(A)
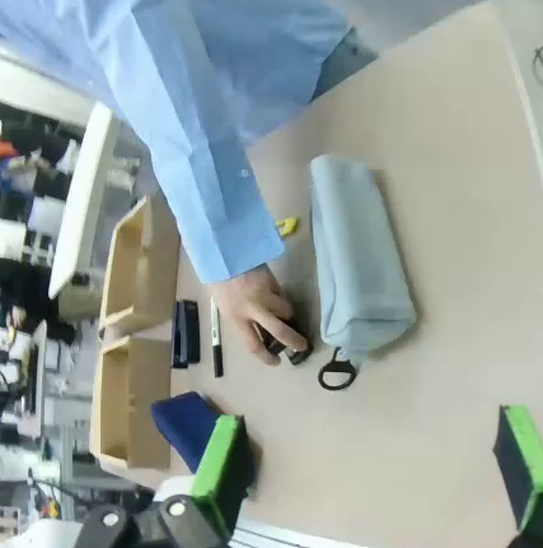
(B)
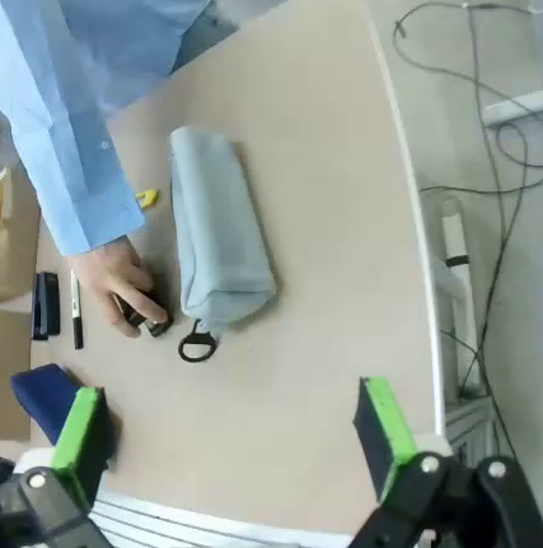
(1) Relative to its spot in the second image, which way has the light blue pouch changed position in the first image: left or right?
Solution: right
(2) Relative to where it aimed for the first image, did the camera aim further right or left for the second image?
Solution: right
